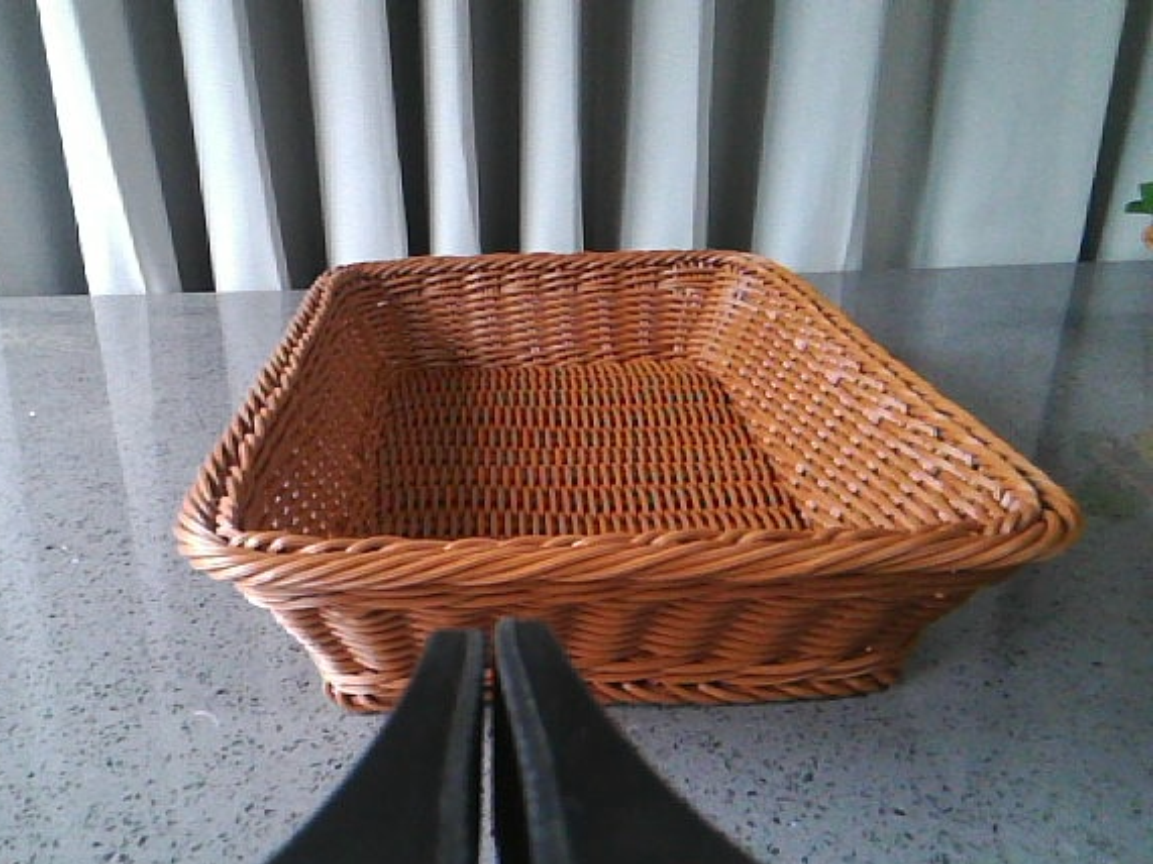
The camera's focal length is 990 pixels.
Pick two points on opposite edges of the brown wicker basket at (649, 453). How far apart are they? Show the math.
Real size ≈ 24.4 cm
Edges: (194, 485), (1037, 470)
Apparent size = sqrt((1037 - 194)^2 + (485 - 470)^2) = 843 px
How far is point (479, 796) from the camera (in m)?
0.082
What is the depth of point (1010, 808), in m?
0.261
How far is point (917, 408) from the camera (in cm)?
34.1
